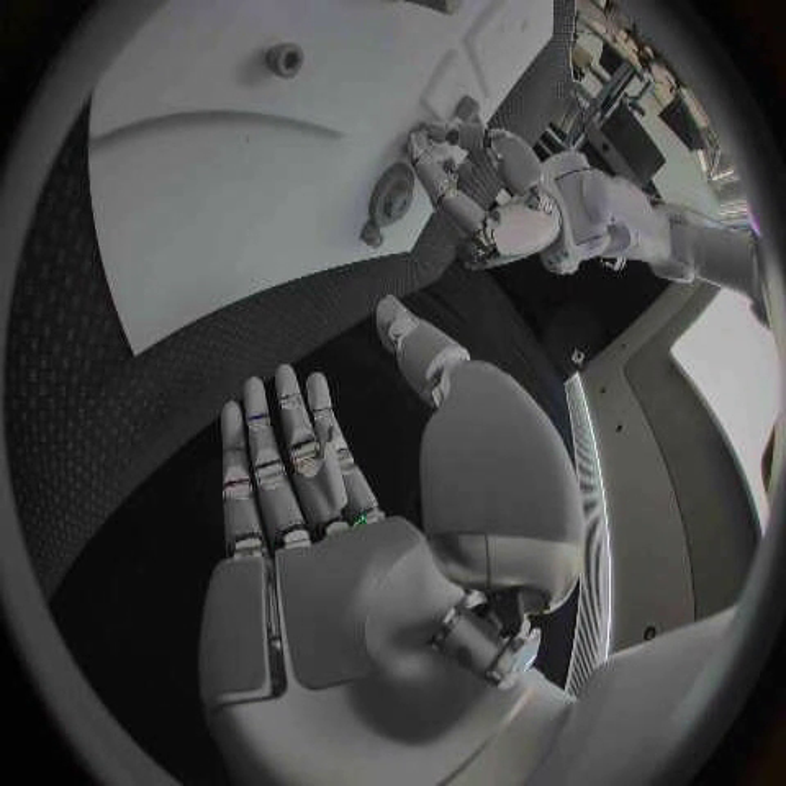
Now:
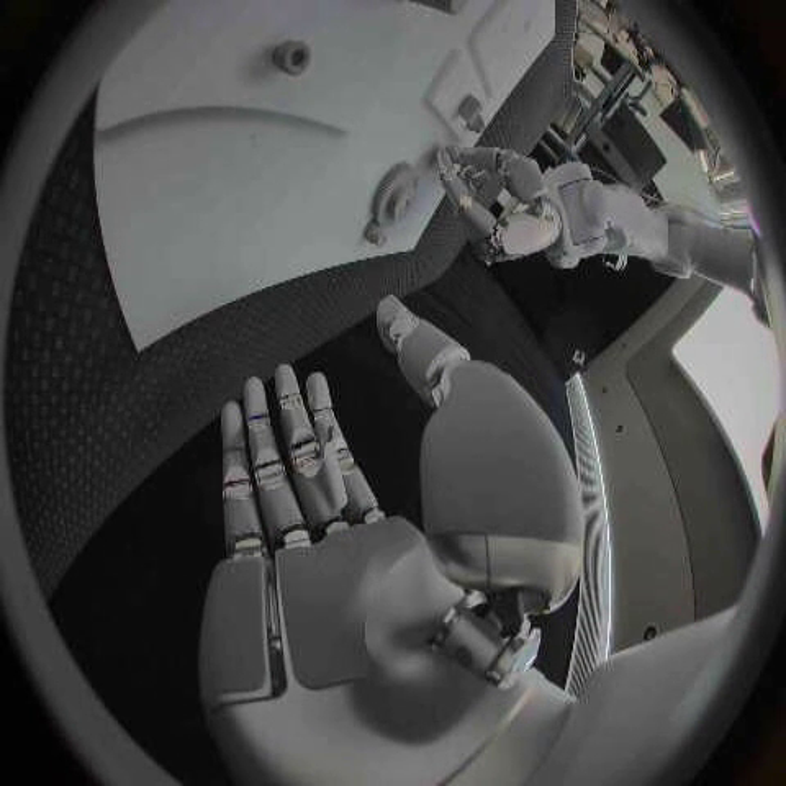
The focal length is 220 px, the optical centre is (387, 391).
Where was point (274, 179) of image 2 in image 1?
[270, 182]
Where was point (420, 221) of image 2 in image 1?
[417, 222]
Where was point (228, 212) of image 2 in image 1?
[225, 215]
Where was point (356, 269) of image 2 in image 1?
[354, 270]
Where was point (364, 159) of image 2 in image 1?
[360, 161]
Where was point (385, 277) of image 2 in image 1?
[384, 278]
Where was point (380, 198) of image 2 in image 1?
[376, 200]
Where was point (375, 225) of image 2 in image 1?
[372, 226]
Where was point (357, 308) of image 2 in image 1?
[356, 309]
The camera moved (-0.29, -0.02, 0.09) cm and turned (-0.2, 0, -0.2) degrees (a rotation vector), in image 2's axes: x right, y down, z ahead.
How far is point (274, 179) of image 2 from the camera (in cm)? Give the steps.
Same point in image 1: (270, 182)
Lens distortion: too large to triangulate
Depth by eye ≈ 10.1 cm
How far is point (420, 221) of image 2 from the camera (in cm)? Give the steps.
Same point in image 1: (417, 222)
Lens distortion: too large to triangulate
Depth by eye ≈ 30.4 cm
